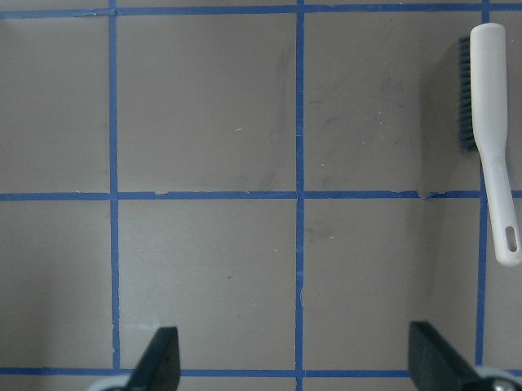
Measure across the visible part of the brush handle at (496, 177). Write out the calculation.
True size ≈ 27.3 cm
Endpoints: (484, 24), (503, 264)
Apparent size = √((503 − 484)² + (264 − 24)²) = 241 px
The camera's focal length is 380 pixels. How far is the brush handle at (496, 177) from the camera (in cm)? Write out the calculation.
Depth = focal length × true size / apparent size = 380 × 27.3 / 241 = 43.0 cm
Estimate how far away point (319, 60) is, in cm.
48.6
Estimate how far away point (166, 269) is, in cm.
50.2
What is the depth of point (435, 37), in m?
0.481
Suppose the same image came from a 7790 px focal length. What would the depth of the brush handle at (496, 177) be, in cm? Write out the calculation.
Depth = focal length × true size / apparent size = 7790 × 27.3 / 241 = 882.4 cm
